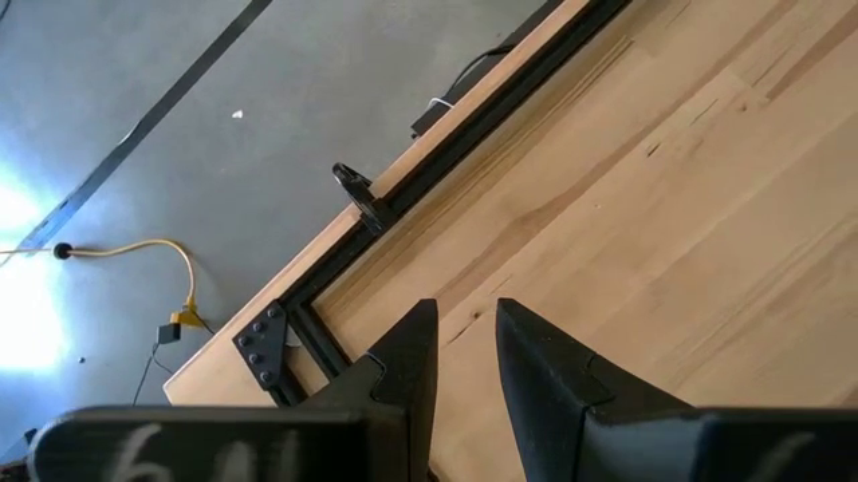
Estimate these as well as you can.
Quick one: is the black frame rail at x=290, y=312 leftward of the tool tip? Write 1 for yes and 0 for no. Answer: 1
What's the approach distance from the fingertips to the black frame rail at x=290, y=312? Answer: 260mm
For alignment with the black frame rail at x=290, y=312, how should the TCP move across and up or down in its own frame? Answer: 143mm left / 141mm down
